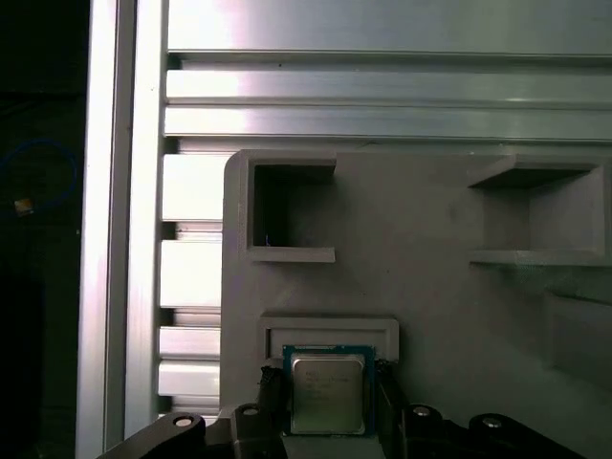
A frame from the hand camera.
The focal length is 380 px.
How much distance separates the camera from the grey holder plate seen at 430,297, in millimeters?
165 millimeters

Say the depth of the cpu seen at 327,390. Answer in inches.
5.9 inches

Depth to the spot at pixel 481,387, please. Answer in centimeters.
16.4 centimeters

